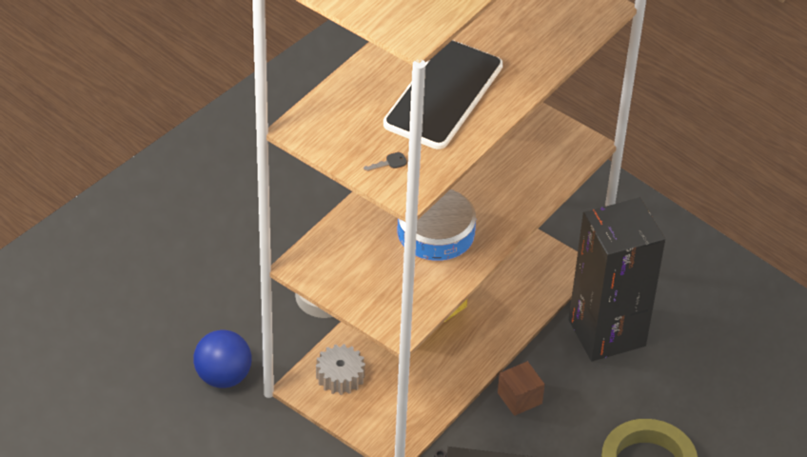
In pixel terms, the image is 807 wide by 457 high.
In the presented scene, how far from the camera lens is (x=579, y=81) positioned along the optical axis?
13.725 ft

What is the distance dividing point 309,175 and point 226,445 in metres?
0.429

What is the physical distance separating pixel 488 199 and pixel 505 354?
22.0cm

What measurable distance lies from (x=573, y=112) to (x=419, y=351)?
1.657 m

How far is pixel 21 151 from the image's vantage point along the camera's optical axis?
157.97 inches

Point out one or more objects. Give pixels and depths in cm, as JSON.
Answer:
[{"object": "cube", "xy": [521, 387], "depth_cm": 246.8}, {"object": "can", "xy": [443, 228], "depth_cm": 233.7}]

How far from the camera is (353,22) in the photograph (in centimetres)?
198.1

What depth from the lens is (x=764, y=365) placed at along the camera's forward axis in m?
2.550

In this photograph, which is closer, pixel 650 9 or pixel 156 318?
pixel 156 318

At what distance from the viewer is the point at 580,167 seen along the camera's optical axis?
8.050 ft

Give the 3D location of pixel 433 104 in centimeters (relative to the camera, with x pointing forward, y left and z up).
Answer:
(220.2, -3.1, 12.6)

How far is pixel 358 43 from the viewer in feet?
9.503

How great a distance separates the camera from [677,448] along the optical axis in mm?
2445

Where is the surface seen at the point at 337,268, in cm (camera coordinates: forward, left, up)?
(234.1, 7.2, -4.4)

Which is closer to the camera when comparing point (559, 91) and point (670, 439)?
point (670, 439)

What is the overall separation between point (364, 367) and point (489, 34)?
0.443m

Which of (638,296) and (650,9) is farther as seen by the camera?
(650,9)

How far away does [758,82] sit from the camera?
13.770 ft
